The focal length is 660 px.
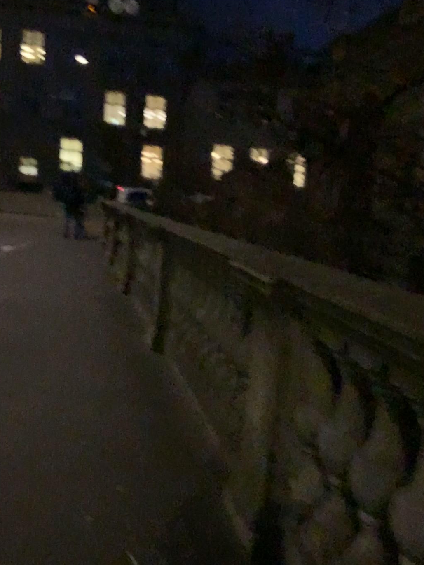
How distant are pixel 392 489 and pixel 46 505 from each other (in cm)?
152

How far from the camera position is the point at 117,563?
2.35 m

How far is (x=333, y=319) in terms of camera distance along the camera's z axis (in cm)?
220

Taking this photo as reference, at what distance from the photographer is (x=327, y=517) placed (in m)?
2.26

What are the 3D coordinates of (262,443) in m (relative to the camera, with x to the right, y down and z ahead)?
(0.23, 0.73, 3.02)

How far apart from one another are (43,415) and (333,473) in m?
2.09

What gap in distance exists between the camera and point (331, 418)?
92.8 inches

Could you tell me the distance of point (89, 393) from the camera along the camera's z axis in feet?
14.1

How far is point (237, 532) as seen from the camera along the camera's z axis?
104 inches

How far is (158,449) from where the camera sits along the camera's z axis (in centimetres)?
345

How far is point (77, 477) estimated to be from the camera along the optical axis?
9.97 feet

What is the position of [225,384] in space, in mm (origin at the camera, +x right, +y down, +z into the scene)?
(79, 592, 3838)

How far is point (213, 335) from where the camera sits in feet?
14.1

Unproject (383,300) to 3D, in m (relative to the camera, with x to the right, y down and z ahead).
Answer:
(0.49, 0.05, 1.94)
